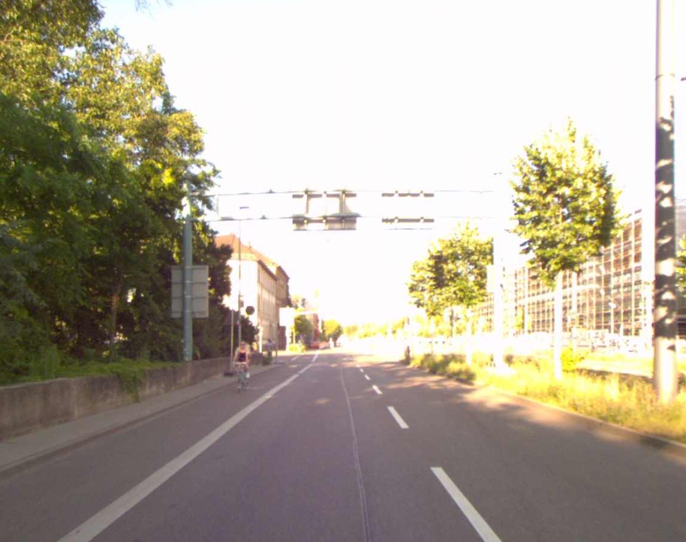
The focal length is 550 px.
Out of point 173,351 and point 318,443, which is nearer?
point 318,443

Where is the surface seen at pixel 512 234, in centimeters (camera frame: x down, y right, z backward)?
(-93, 470, -1595)

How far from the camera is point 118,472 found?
671cm

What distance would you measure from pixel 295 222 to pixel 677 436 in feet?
47.8

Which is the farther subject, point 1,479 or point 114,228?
point 114,228

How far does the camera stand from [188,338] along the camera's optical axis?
19.2 m

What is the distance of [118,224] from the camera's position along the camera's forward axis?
16.0 m

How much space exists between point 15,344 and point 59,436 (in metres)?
2.60

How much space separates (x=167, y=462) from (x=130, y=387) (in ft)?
17.7

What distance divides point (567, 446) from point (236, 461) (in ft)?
16.1

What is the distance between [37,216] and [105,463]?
7354mm

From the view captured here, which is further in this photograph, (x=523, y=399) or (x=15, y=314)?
(x=523, y=399)

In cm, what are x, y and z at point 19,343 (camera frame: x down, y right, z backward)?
(140, -627, -1019)

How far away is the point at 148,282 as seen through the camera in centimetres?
1891

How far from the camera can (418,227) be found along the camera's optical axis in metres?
20.1

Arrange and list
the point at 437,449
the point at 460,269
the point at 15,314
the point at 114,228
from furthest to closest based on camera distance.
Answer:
the point at 460,269 → the point at 114,228 → the point at 15,314 → the point at 437,449

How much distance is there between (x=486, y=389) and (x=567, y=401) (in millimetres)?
4263

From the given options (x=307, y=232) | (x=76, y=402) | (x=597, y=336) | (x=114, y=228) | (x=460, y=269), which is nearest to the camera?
(x=76, y=402)

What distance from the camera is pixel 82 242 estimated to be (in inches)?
498

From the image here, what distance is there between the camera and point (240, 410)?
41.4 feet

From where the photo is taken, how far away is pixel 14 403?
308 inches

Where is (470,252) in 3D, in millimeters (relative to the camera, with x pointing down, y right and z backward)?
(-687, 5362, -24078)

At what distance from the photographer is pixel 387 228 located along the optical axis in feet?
65.9
